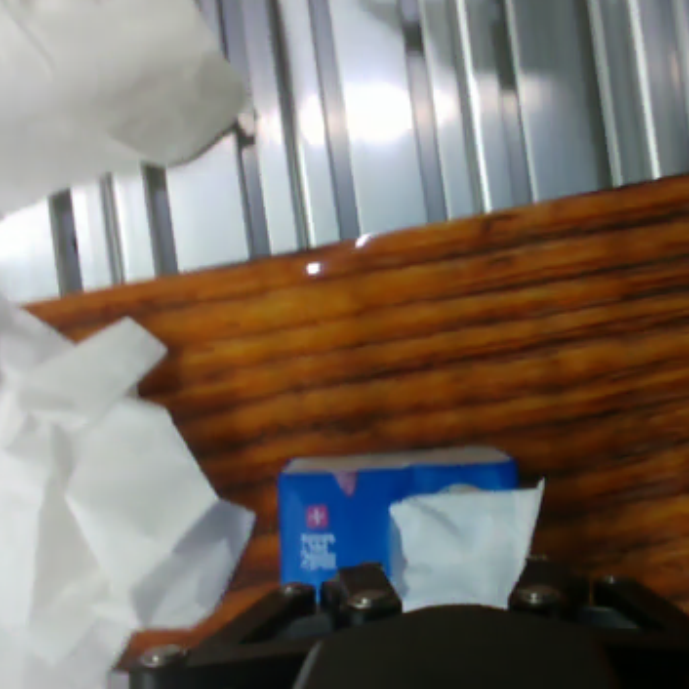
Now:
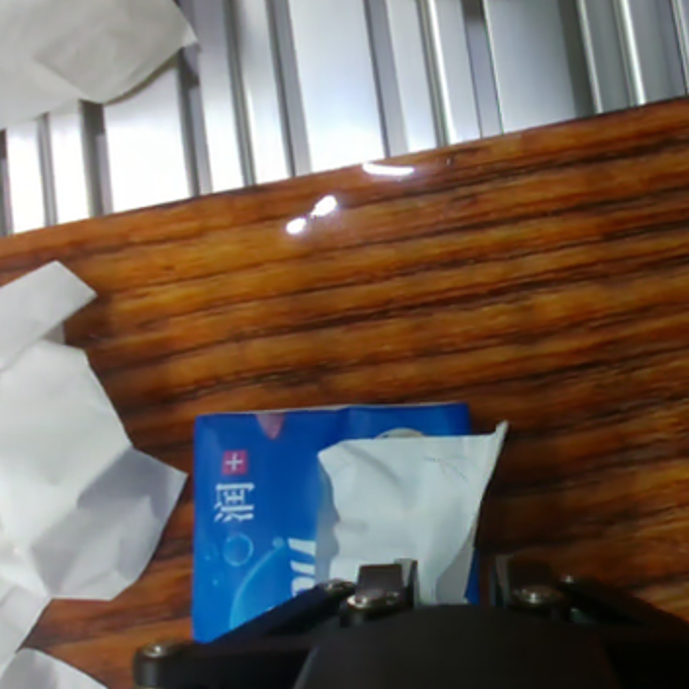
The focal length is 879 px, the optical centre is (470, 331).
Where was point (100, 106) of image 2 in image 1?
[162, 170]
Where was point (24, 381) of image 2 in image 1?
[112, 437]
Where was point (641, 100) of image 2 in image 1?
[656, 174]
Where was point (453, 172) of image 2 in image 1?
[490, 237]
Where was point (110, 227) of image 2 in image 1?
[176, 286]
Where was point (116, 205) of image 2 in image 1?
[179, 261]
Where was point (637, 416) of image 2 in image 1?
[649, 458]
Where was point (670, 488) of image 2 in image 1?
[676, 520]
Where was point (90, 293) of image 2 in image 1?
[162, 349]
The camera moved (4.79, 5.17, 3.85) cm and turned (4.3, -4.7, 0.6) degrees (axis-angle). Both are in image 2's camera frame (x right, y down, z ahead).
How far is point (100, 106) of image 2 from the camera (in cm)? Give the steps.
Match in image 1: (162, 170)
Lens distortion: small
Corrected for the turn = (162, 170) rotated by (-4.3, 4.7, -0.6) degrees = (242, 243)
Parallax in x = 242 - 100 = 142 px
Pixels from centre = 242 - 470 = -228 px
Depth = (focal length · move right - pixels from centre · move ahead) / parallax = (879 · 4.79 - (-228) · 3.85) / 142 = (4210.41 - (-877.8)) / 142 = 5088.21 / 142 = 35.8 cm
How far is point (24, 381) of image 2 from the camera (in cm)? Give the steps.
Match in image 1: (112, 437)
Lens distortion: small
Corrected for the turn = (112, 437) rotated by (-4.3, 4.7, -0.6) degrees = (191, 504)
Parallax in x = 191 - 24 = 167 px
Pixels from centre = 191 - 470 = -279 px
Depth = (focal length · move right - pixels from centre · move ahead) / parallax = (879 · 4.79 - (-279) · 3.85) / 167 = (4210.41 - (-1074.15)) / 167 = 5284.56 / 167 = 31.6 cm
